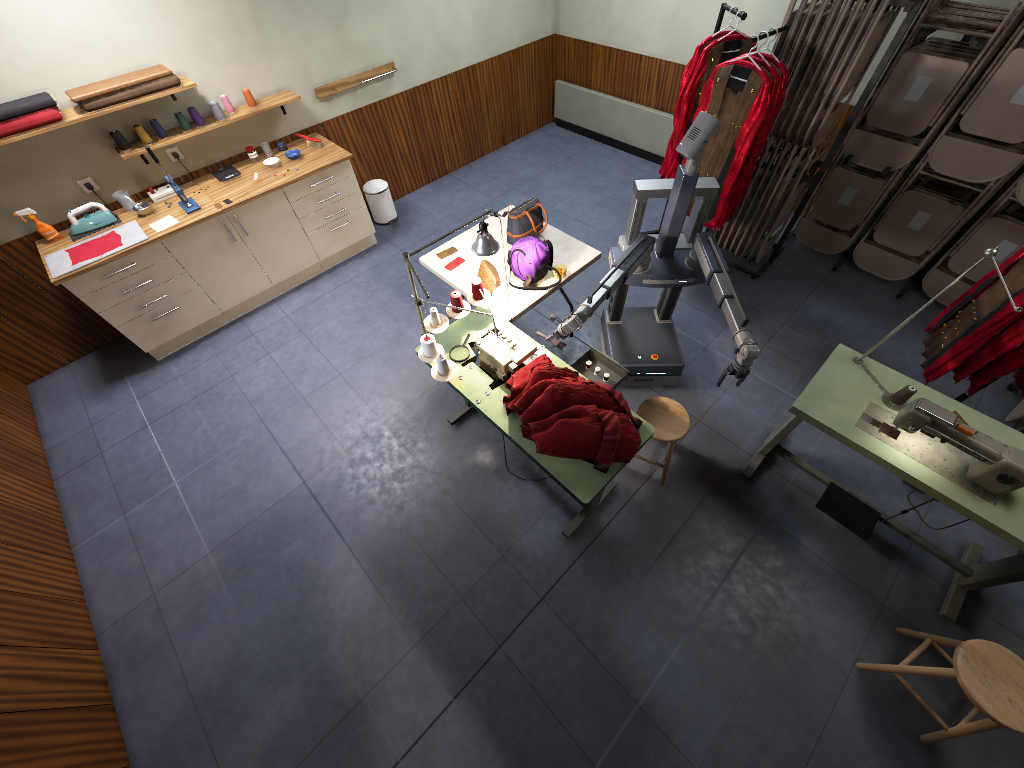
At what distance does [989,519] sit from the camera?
1534 mm

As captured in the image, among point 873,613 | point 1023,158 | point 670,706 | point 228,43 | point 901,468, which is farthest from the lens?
point 228,43

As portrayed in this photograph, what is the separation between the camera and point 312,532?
2.39 metres

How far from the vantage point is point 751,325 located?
10.371 ft

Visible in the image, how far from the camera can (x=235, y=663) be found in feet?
6.65

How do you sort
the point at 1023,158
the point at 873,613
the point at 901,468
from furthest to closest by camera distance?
the point at 1023,158 > the point at 873,613 > the point at 901,468

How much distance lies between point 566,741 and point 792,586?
4.506 feet

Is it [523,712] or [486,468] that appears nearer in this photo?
[523,712]

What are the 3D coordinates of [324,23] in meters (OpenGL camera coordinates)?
(-1.487, 2.859, -3.184)

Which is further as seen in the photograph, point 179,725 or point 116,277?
point 116,277

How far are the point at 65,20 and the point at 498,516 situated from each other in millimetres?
3868

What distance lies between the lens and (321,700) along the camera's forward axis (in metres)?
1.92

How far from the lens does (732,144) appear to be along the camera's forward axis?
254.0 centimetres

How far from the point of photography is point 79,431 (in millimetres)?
2890

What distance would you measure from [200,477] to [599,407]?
8.629 feet

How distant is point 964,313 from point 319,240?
438.2 cm

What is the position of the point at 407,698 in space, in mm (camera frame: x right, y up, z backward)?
(-497, -1497, -1911)

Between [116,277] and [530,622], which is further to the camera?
[116,277]

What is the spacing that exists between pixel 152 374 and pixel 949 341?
5.23 m

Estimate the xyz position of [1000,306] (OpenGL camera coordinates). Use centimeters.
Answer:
(219.7, 34.9, -180.6)

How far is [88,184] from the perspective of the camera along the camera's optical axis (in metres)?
2.77

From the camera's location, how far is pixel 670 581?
2145 mm

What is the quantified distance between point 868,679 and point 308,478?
10.345ft
